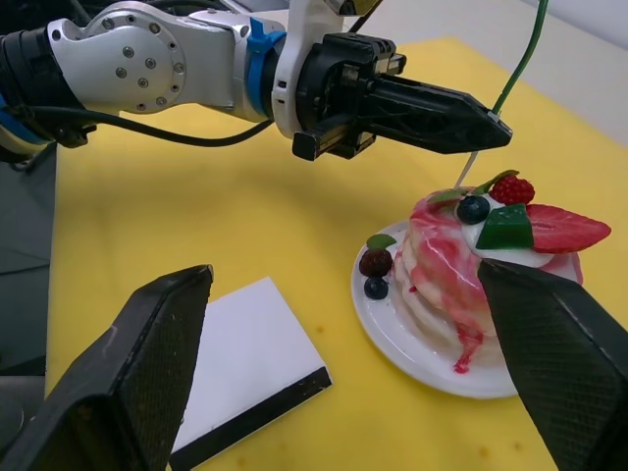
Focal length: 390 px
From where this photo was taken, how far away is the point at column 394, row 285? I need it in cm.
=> Somewhere near 22.8 centimeters.
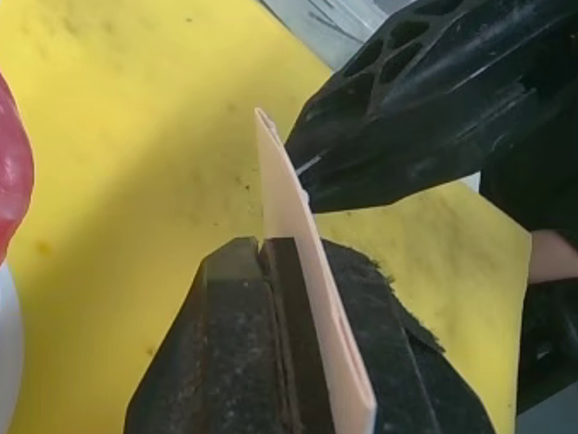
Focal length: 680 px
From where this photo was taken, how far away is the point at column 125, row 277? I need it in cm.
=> Somewhere near 17.5 centimeters.
